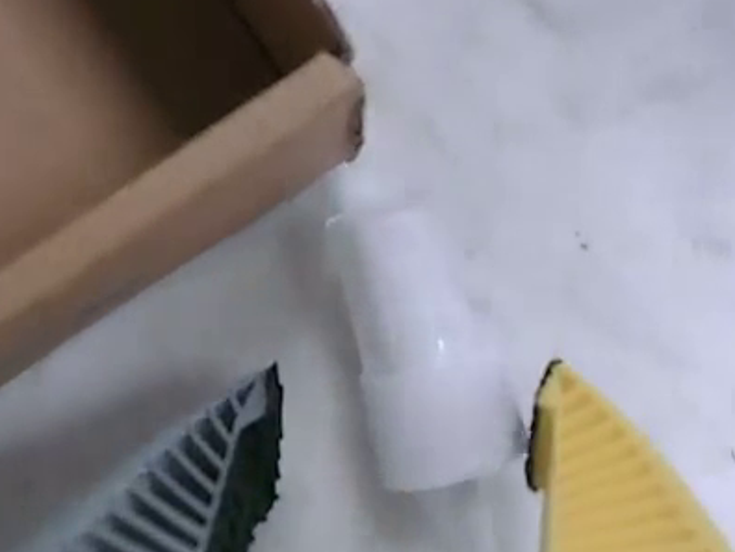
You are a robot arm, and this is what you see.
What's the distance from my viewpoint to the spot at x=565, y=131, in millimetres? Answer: That's 146 millimeters.
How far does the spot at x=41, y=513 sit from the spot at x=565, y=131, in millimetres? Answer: approx 109 millimeters
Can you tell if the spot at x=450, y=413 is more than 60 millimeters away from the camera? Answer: yes
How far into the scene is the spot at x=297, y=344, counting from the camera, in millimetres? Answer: That's 141 millimeters.
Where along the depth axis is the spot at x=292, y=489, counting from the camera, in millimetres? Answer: 138 millimeters from the camera.
